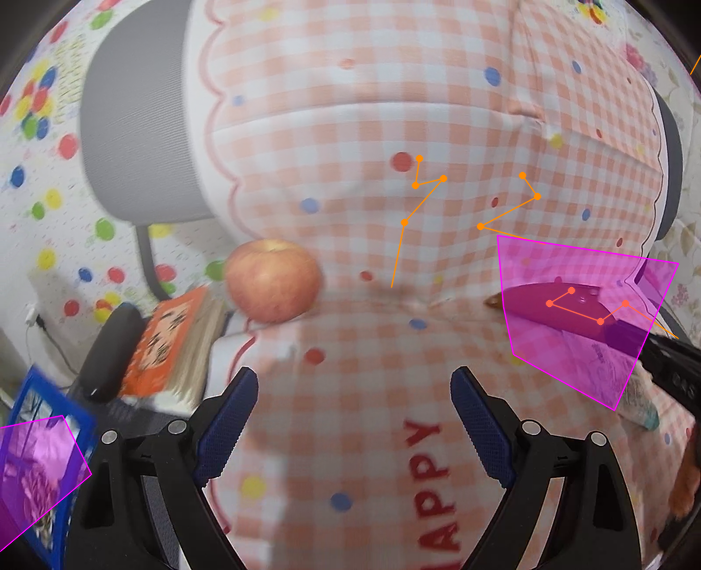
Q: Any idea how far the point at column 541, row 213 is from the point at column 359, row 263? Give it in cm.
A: 18.8 centimetres.
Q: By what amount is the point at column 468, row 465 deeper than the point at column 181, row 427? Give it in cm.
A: 5.8 centimetres.
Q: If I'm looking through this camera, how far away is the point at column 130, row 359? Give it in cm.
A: 17.0 centimetres.
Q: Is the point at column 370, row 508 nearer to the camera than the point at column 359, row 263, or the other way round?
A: The point at column 370, row 508.
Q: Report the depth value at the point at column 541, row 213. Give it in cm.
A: 20.6 centimetres.
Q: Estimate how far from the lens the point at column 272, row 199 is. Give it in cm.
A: 19.6 centimetres.
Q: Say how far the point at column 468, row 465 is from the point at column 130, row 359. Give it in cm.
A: 26.7 centimetres.
